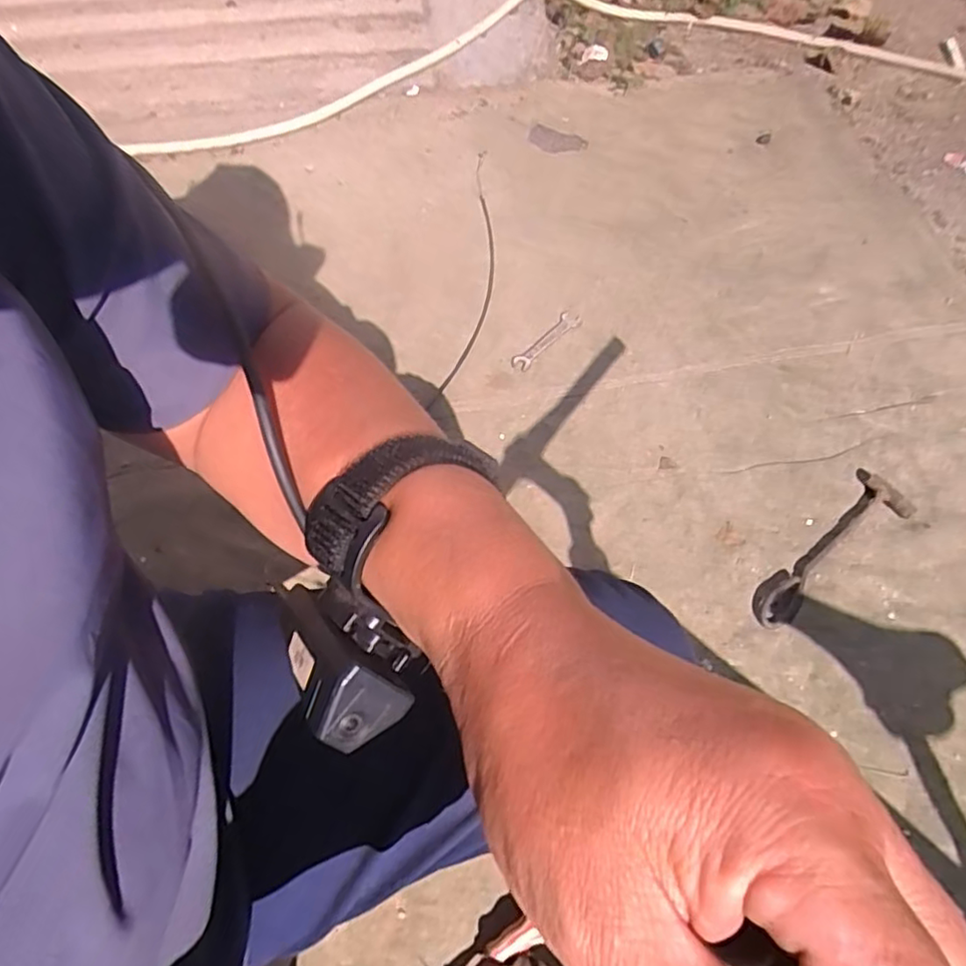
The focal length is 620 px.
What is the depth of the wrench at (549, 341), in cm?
104.8
